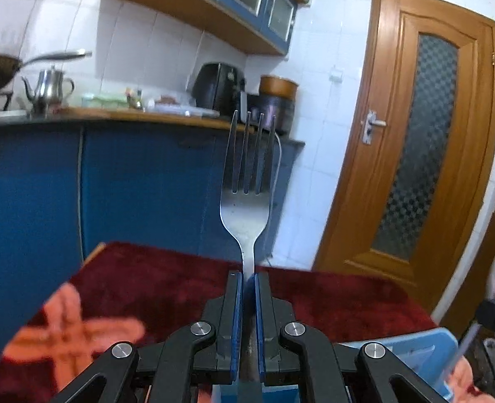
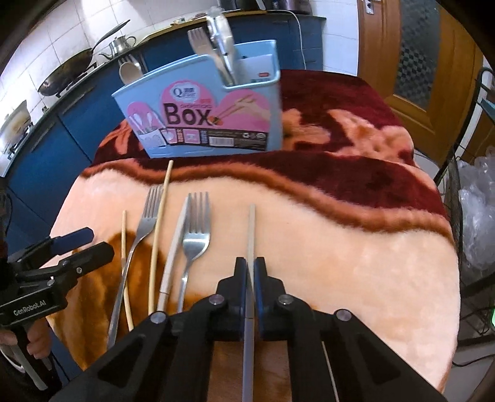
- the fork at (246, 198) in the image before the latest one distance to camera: 13.5 centimeters
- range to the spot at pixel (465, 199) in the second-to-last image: 99.3 centimeters
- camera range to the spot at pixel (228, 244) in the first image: 114.7 centimeters
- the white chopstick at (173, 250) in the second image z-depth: 14.2 centimeters
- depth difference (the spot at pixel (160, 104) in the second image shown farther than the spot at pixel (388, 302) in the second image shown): 5.9 centimeters
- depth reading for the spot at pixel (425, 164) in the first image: 109.0 centimeters
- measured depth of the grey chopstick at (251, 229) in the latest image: 14.2 centimeters
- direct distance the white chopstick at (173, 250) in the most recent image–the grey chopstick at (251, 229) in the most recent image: 6.5 centimeters
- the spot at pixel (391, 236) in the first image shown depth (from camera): 123.6 centimeters
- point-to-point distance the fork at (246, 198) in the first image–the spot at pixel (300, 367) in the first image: 9.0 centimeters
